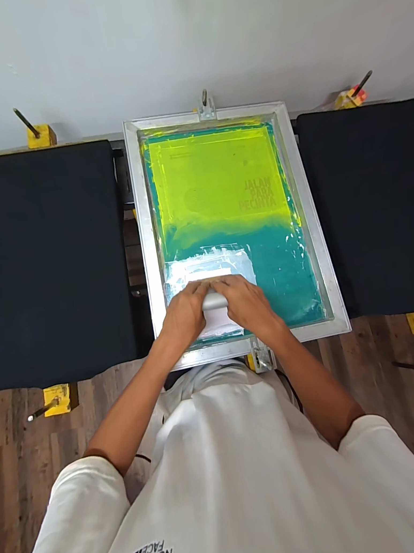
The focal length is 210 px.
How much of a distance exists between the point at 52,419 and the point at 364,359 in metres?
1.961

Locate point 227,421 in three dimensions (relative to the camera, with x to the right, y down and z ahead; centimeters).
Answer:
(3.1, 21.7, 31.6)

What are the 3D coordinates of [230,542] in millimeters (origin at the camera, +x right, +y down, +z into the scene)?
(19, 211, 167)

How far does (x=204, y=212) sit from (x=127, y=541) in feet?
1.865

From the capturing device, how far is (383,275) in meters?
0.721

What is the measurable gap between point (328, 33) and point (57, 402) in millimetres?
1326

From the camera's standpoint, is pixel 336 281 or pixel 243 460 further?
pixel 336 281

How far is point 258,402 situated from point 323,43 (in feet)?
3.574

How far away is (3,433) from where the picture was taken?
120.1cm

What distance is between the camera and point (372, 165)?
0.717 meters

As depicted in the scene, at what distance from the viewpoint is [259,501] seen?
197mm

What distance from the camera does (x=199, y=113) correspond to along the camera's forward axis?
59.4 cm

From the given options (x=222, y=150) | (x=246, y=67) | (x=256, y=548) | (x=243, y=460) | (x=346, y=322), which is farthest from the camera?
(x=246, y=67)

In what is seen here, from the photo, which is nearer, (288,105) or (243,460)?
(243,460)

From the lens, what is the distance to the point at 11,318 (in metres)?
0.506

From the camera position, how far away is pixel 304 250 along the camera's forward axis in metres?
0.567

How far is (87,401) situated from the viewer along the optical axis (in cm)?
124.9

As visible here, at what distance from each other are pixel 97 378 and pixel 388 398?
1844mm

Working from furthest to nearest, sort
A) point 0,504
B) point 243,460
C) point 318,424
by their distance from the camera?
point 0,504 > point 318,424 > point 243,460

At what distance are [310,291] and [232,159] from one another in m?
0.425

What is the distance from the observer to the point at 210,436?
28.0cm

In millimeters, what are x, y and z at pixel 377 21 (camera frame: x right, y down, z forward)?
(515, -769, 636)
